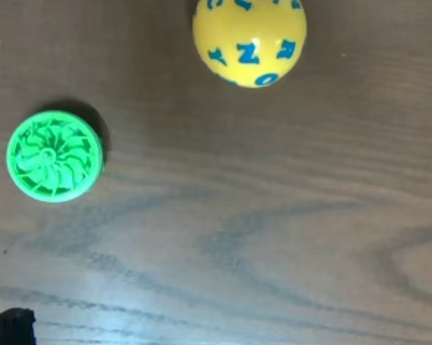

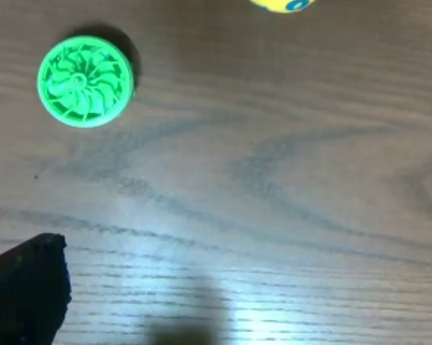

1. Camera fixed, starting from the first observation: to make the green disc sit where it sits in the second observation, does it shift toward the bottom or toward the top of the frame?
toward the top
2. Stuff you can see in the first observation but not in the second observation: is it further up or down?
up
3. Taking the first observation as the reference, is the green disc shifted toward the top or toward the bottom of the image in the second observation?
toward the top
